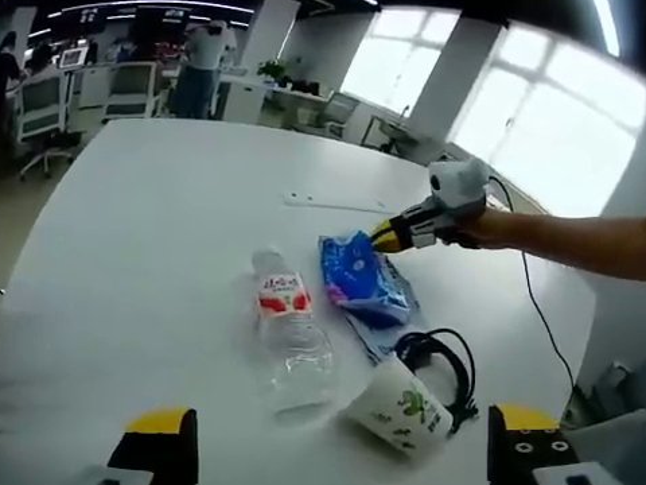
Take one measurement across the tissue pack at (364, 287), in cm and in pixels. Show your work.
Physical size ≈ 15.6 cm
Endpoints: (326, 237), (394, 326)
Size in the image = √((394 − 326)² + (326 − 237)²) = 112 px
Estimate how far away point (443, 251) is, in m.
0.61
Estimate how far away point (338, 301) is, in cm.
33.5
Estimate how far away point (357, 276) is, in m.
0.36
